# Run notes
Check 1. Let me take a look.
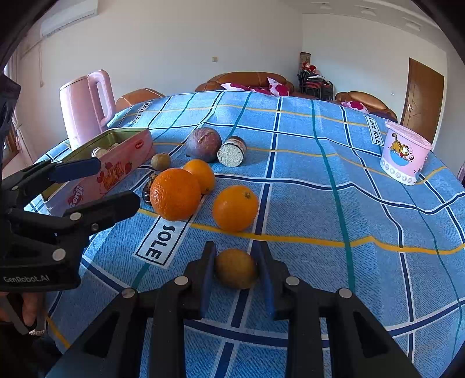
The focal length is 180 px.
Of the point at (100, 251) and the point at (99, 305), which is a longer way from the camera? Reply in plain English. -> The point at (100, 251) is farther.
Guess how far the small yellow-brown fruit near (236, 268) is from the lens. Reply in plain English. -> Approximately 98 mm.
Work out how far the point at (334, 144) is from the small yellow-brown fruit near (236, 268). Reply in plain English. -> About 284 mm.
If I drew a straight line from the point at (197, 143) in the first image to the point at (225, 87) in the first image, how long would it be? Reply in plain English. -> About 2361 mm, straight-line.
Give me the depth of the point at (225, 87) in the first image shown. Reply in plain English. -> It's roughly 2075 mm from the lens.
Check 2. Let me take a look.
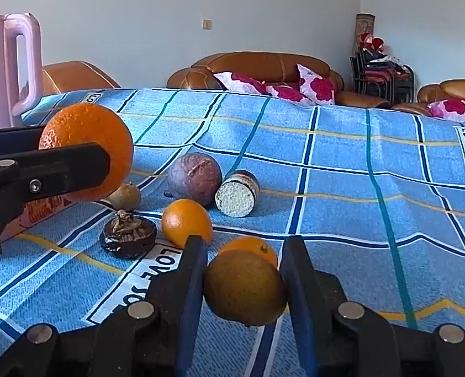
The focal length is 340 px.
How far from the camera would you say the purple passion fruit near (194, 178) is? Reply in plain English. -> 277 mm from the camera.
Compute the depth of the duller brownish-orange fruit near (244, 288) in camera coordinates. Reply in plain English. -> It's about 101 mm away.
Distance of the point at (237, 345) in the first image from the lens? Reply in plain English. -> Maybe 80 mm.
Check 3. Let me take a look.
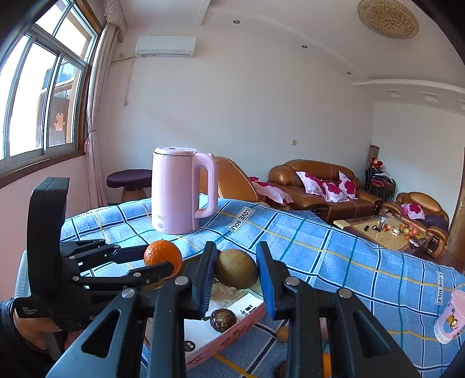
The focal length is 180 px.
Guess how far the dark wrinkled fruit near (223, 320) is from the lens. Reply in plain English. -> Approximately 199 mm.
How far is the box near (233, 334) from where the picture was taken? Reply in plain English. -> Around 177 mm.
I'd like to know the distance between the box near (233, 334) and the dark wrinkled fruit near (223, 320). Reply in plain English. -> About 27 mm, straight-line.
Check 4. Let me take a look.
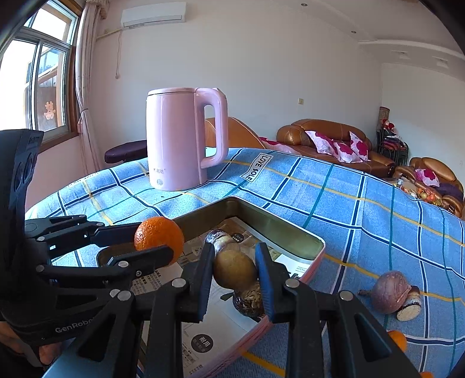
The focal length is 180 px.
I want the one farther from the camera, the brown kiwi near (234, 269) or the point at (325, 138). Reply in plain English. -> The point at (325, 138), it's more distant.
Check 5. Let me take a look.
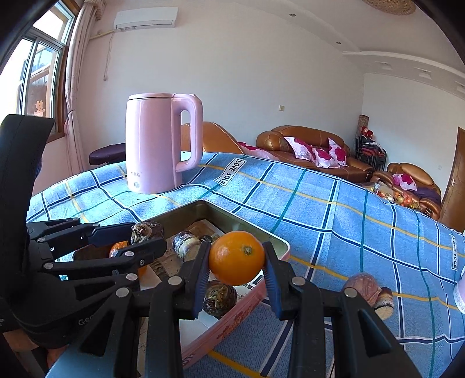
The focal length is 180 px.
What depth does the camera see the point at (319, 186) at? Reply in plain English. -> The depth is 348 mm.
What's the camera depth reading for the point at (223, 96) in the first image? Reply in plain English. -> About 391 mm from the camera.
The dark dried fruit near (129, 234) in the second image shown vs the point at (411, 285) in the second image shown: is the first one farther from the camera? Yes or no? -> yes
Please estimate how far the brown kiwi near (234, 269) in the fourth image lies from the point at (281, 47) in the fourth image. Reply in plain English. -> About 2865 mm.
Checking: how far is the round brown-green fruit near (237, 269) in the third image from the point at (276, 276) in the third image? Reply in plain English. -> About 26 mm, straight-line.
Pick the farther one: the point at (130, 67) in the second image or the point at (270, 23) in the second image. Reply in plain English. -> My answer is the point at (270, 23) in the second image.
